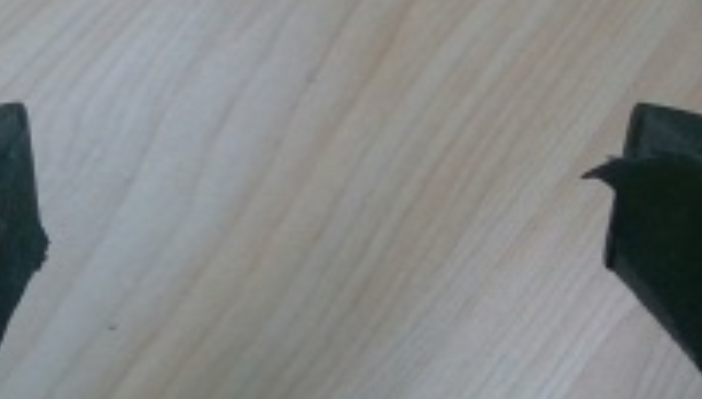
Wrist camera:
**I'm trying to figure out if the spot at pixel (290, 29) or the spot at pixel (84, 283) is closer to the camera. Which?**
The spot at pixel (84, 283).

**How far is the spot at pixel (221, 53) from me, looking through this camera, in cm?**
Roughly 21.6 cm.

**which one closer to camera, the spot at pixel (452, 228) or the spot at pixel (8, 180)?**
The spot at pixel (8, 180).

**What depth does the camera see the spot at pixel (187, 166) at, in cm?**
Roughly 19.8 cm.

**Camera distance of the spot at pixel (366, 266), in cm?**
Roughly 19.8 cm.

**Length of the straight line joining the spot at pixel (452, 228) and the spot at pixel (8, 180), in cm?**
Roughly 13.9 cm.

